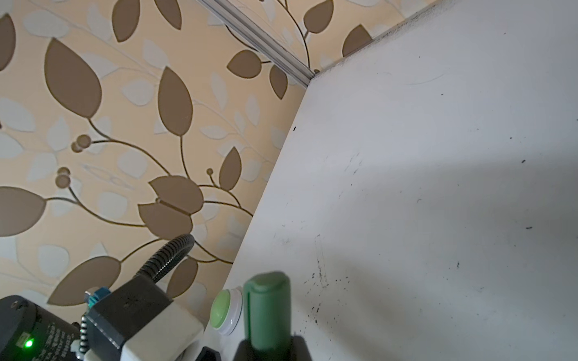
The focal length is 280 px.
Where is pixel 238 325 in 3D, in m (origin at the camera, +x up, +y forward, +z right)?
(-0.265, 0.515, -0.099)

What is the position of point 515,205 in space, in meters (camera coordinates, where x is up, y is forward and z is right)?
(-0.020, 0.243, 0.188)

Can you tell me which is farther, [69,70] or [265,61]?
[265,61]

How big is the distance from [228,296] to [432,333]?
39.7 cm

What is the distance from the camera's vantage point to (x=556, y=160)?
236 mm

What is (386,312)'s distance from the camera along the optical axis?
287 millimetres

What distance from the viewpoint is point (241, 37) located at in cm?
75.1

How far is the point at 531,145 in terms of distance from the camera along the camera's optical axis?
256mm

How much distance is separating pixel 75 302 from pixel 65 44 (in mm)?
524

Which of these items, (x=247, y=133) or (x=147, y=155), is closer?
(x=147, y=155)

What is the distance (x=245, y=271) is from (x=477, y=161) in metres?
0.462

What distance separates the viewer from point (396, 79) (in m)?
0.460

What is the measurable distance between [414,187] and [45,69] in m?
0.720

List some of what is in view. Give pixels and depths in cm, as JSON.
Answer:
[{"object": "green cap", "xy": [267, 311], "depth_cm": 7.7}]

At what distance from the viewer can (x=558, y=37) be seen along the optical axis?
282 millimetres

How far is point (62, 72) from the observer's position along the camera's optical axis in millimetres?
561

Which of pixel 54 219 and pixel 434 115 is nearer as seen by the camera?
pixel 434 115

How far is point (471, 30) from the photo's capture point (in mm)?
378
